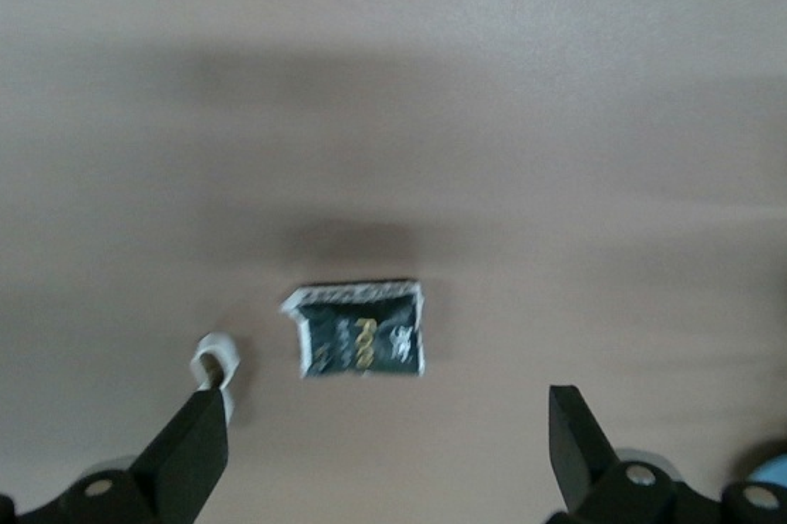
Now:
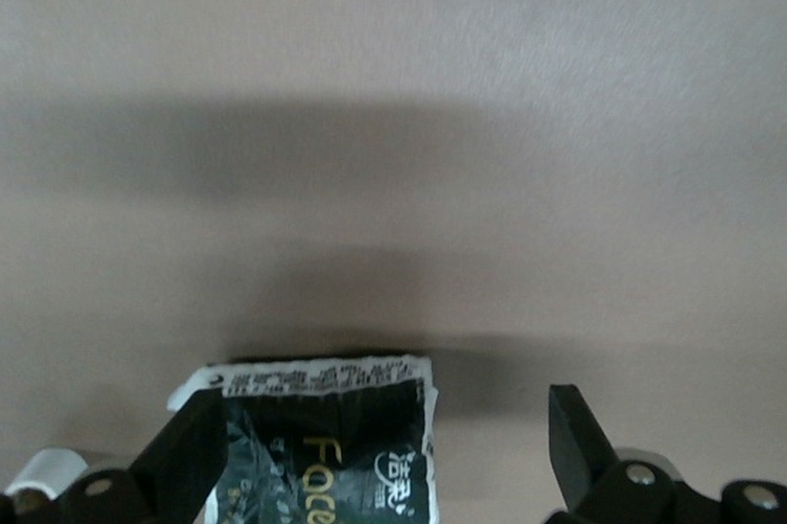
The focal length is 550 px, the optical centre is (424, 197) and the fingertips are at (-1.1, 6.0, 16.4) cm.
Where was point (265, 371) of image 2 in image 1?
[333, 290]
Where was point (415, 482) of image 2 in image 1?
[412, 342]
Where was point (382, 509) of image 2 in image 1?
[395, 357]
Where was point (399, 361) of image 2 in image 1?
[404, 284]
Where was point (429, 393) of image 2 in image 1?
[419, 300]
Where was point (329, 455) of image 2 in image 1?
[370, 327]
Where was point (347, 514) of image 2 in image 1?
[377, 360]
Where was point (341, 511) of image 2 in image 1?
[375, 358]
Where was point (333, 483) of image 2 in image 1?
[372, 341]
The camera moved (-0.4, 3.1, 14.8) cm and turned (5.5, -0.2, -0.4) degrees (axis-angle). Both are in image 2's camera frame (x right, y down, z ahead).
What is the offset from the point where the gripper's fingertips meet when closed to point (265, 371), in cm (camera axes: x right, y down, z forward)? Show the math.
Match in image 1: (333, 290)
Lens distortion: small
Without the rotation = (333, 290) rotated by (-5.5, 0.2, 0.4) degrees = (332, 345)
Shift in x = 332 - 265 = 67 px
Pixels from centre = 332 - 424 = -92 px
Depth = (focal length × move right - pixels from centre × move ahead) / shift = (550 × (-0.4) - (-92) × 14.8) / 67 = (-220 - (-1361.6)) / 67 = 1141.6 / 67 = 17.0 cm
Right of the camera = (x - centre x) × depth / focal length = (265 - 424) × 17.0 / 550 = -4.9 cm
Down from the camera = (y - centre y) × depth / focal length = (371 - 197) × 17.0 / 550 = 5.4 cm
From the fingertips = (right, down, depth) - fingertips = (-4.9, 5.4, 17.0) - (-1.1, 6.0, 16.4) = (-3.8, -0.6, 0.6) cm
Is that point where the fingertips would close? maybe
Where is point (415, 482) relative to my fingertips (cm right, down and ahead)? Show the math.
Match in image 1: (412, 342)
Lens distortion: small
Without the rotation = (412, 342) rotated by (-5.5, 0.2, 0.4) degrees = (412, 400)
Shift in y = 400 - 482 = -82 px
Pixels from centre = 400 - 197 = 203 px
Depth = (focal length × move down - pixels from centre × move ahead) / shift = (550 × 3.1 - 203 × 14.8) / (-82) = (1705 - 3004.4) / (-82) = -1299.4 / (-82) = 15.8 cm
Right of the camera = (x - centre x) × depth / focal length = (415 - 424) × 15.8 / 550 = -0.3 cm
Down from the camera = (y - centre y) × depth / focal length = (482 - 197) × 15.8 / 550 = 8.2 cm
From the fingertips = (right, down, depth) - fingertips = (-0.3, 8.2, 15.8) - (-1.1, 6.0, 16.4) = (0.8, 2.2, -0.6) cm
Is that point where the fingertips would close? no
